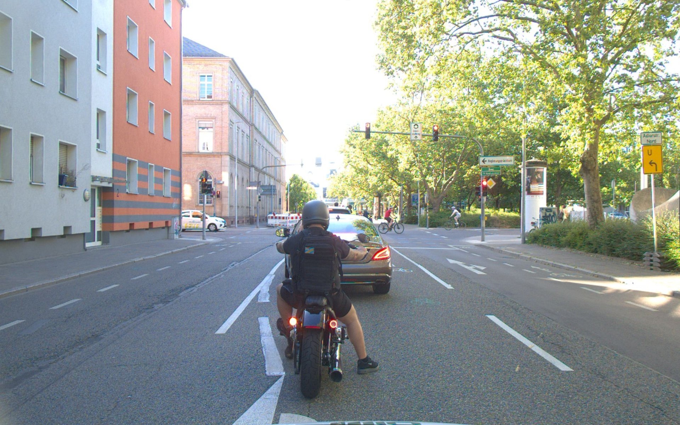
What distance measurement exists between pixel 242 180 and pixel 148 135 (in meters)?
29.2

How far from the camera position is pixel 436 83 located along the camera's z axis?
23.7 metres

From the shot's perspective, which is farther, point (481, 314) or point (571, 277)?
point (571, 277)

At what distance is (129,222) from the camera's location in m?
23.5

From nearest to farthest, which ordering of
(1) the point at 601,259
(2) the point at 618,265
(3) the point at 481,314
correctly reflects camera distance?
(3) the point at 481,314 < (2) the point at 618,265 < (1) the point at 601,259

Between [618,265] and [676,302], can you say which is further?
[618,265]

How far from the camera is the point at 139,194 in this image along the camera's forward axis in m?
24.6

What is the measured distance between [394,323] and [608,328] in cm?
290

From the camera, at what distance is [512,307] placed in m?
9.34

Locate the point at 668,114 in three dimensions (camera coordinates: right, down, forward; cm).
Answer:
(1166, -327, 2067)

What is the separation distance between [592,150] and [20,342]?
1950cm

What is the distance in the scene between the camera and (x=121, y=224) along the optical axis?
22.5 metres

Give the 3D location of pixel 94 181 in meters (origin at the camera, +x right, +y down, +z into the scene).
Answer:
(-8.85, -0.92, 20.17)

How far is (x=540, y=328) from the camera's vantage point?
7.70 m

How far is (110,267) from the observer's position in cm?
1557

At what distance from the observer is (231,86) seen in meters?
49.2

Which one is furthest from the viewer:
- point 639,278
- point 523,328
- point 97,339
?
point 639,278

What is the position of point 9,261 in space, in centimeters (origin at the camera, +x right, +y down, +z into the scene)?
(-885, 132, 1507)

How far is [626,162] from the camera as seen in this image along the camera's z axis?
21.7m

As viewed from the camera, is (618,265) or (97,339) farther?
(618,265)

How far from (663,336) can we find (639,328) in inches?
19.7

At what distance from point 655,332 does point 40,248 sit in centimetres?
1588

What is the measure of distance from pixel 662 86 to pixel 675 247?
29.3 ft
